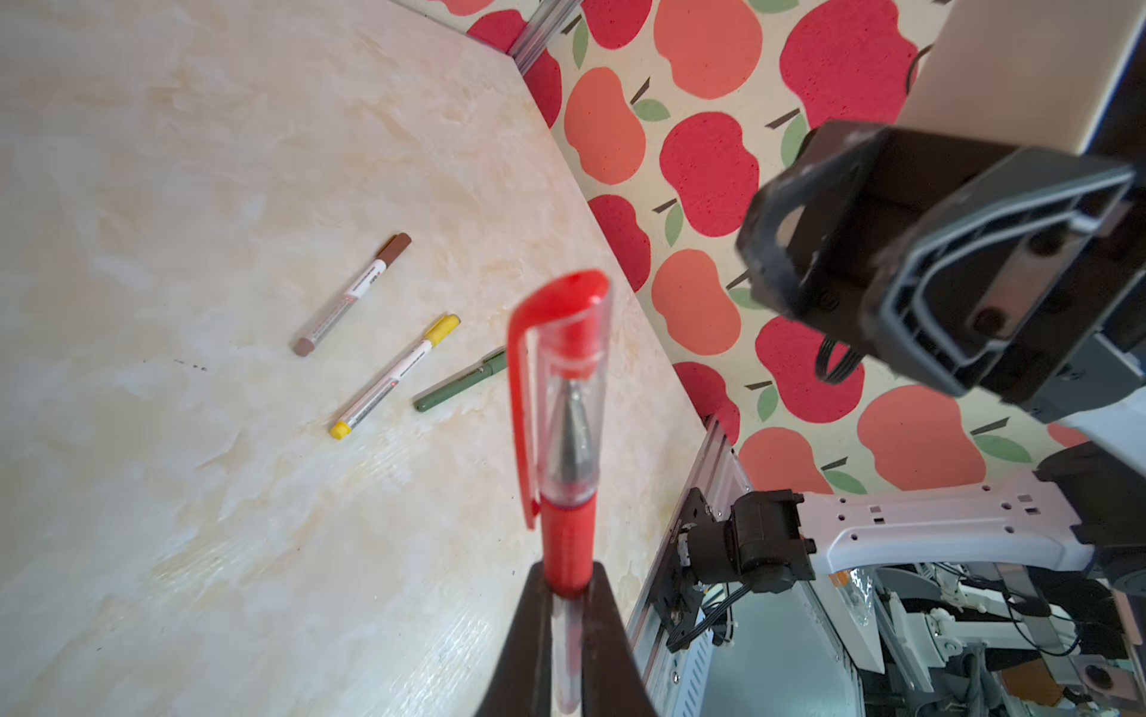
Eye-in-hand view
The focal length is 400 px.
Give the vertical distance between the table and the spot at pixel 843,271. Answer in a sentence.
It's 11.1 in up.
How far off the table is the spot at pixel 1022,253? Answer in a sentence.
It's 12.5 in up.
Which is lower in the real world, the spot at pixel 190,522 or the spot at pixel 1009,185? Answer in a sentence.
The spot at pixel 190,522 is lower.
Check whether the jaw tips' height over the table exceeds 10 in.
No.
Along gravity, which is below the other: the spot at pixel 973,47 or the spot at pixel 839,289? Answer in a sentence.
The spot at pixel 839,289 is lower.
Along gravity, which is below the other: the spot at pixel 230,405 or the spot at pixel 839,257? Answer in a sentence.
The spot at pixel 230,405 is lower.
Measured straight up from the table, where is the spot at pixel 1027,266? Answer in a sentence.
It's 12.5 in up.
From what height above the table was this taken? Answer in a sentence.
The camera is at 11.1 in.
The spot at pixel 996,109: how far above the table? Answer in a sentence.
It's 13.1 in up.
